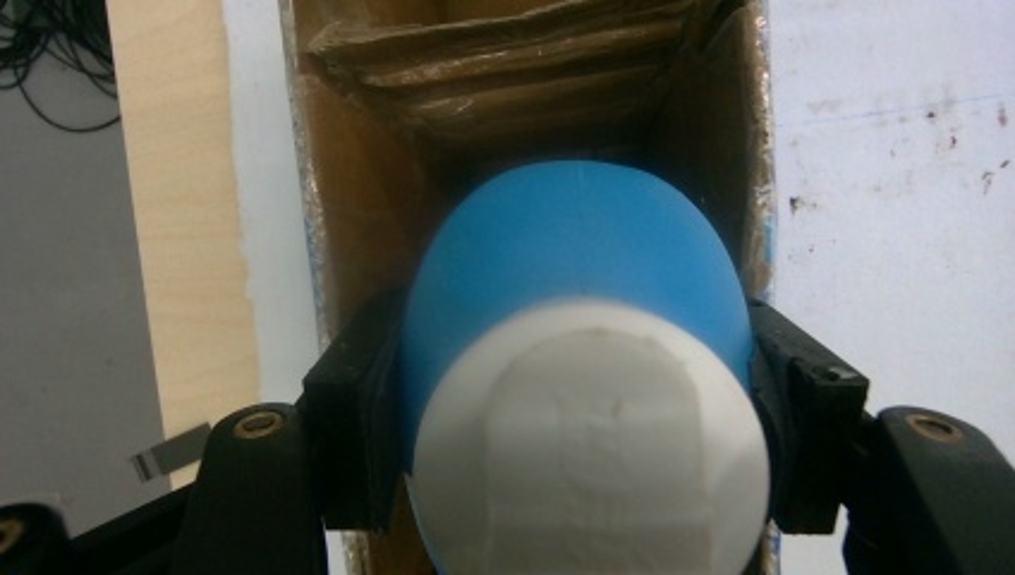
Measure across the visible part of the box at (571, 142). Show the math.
Actual size ~ 10.4 cm
Edges: (301, 168), (768, 124)
Apparent size = sqrt((768 - 301)**2 + (168 - 124)**2) = 469 px
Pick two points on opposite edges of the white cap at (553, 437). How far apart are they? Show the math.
Actual size ~ 4.2 cm
Edges: (420, 437), (762, 437)
Apparent size = 762 - 420 = 342 px
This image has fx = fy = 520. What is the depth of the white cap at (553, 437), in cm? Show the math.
Distance from the camera = focal length * actual size / apparent size = 520 * 4.2 / 342 = 6.4 cm
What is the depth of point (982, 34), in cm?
25.1
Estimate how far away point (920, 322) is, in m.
0.261
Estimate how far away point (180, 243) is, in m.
0.327
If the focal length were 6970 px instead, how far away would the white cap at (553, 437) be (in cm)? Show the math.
Distance from the camera = focal length * actual size / apparent size = 6970 * 4.2 / 342 = 85.6 cm
